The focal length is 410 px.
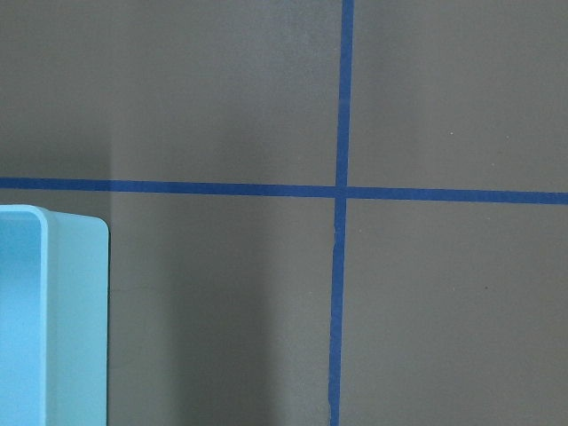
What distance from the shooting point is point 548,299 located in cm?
35.8

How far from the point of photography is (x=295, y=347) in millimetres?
367

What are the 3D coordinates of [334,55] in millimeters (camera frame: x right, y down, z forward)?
(44, -139, 364)

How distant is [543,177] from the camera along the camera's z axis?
35.7 cm

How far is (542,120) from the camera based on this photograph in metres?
0.356

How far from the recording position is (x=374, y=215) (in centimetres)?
36.3

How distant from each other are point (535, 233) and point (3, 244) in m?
0.479

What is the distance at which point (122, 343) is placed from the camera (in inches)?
14.70

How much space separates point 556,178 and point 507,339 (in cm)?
14.7

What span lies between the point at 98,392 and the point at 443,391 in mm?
302

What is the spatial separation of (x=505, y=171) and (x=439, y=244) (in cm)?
8.5

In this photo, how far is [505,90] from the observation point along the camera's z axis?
35.8 cm

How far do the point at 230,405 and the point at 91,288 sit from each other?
16.0cm

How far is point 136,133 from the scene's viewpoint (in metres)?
0.372

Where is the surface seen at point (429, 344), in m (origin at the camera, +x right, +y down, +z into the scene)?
(0.128, 0.118, 0.362)

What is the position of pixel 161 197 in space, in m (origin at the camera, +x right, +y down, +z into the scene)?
(-0.111, -0.013, 0.371)

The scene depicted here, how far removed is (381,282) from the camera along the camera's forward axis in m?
0.364

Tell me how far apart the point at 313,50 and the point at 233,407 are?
329mm
